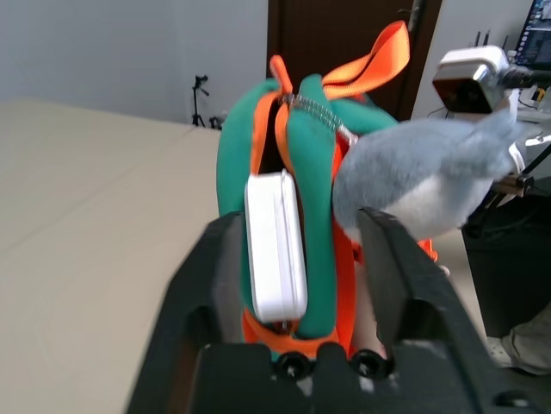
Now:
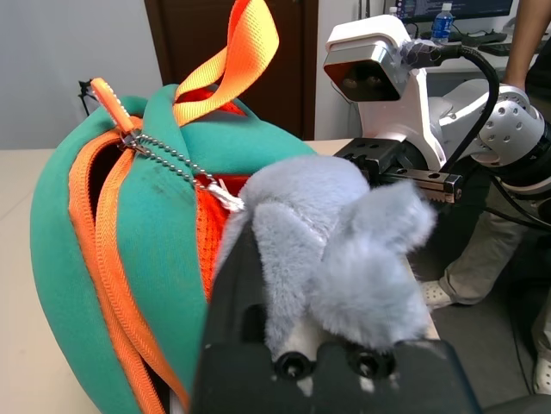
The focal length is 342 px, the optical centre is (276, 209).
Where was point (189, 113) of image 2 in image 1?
[334, 93]
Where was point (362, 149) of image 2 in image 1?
hidden
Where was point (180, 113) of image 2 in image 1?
[327, 91]
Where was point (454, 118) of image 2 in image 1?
[541, 141]
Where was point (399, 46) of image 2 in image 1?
[498, 69]
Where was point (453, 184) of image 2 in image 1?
[524, 180]
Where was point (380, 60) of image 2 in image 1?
[479, 80]
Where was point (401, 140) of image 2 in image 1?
hidden
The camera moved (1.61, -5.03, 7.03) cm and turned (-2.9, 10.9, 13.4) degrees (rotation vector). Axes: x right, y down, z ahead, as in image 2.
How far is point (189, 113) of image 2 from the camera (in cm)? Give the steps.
Same point in image 1: (334, 93)
Lens distortion: small
With the camera's turn undone = (334, 93) rotated by (2.9, -10.9, -13.4) degrees = (239, 71)
Parallax in x = 239 - 189 = 50 px
Pixels from centre = 239 - 276 = -37 px
Depth = (focal length · move right - pixels from centre · move ahead) / parallax = (342 · 1.61 - (-37) · 7.03) / 50 = (550.62 - (-260.11)) / 50 = 810.73 / 50 = 16.2 cm
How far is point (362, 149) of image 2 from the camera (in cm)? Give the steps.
Same point in image 1: hidden, so can't triangulate
Estimated depth ≈ 23.4 cm
